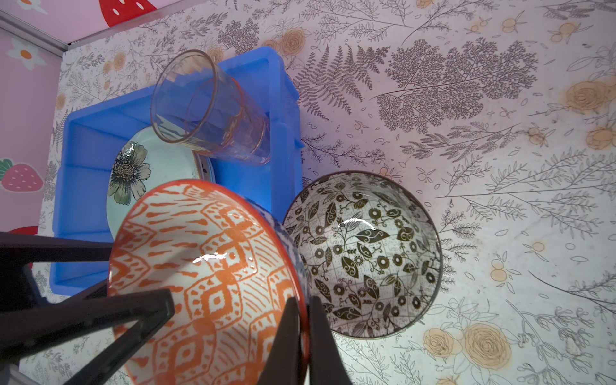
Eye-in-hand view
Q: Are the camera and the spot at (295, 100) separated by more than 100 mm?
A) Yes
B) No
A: A
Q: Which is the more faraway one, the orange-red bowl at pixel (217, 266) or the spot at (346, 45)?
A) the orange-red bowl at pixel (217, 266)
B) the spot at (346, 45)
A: B
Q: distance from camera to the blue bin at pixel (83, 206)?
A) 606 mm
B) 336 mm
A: B
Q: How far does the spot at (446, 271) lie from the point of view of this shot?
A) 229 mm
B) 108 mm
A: A
